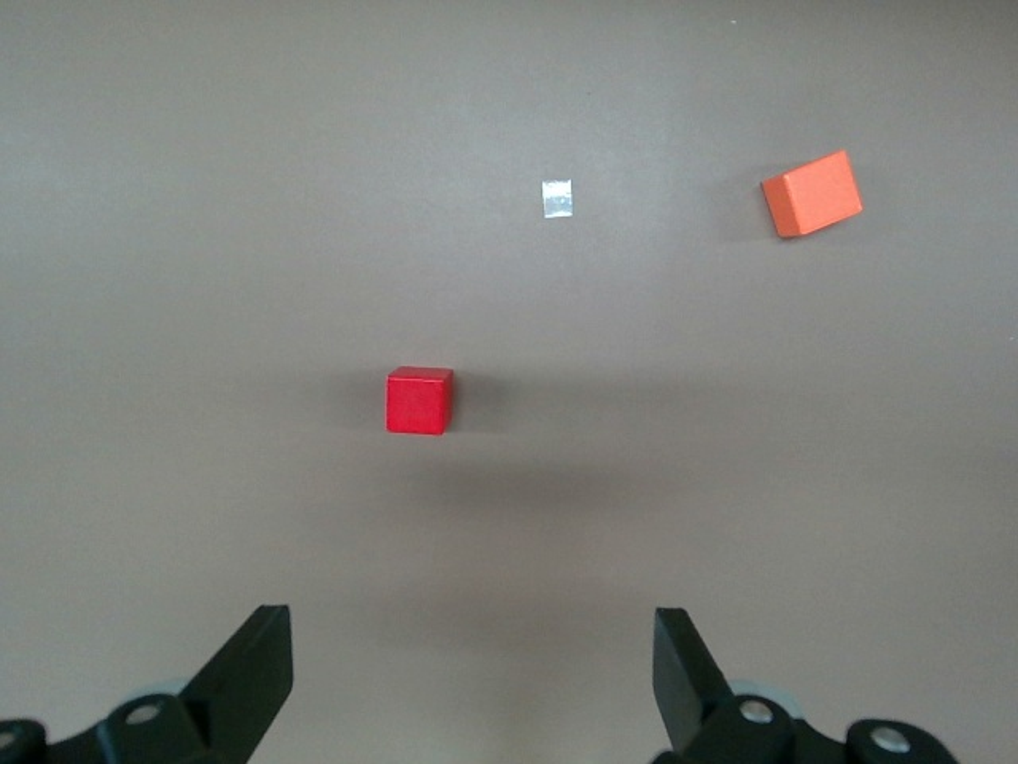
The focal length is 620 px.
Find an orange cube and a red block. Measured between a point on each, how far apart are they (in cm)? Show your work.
Orange cube: pixel (813, 194), depth ≈ 46.9 cm
Red block: pixel (420, 400), depth ≈ 50.9 cm
Gap across the image ≈ 34.5 cm
Depth gap = 50.9 − 46.9 = 4.0 cm
Total distance = √(gap across the image² + depth gap²) = √(34.5² + 4.0²) = 34.7 cm
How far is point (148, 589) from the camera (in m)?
0.614
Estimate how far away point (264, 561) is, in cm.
60.2
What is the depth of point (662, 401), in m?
0.554
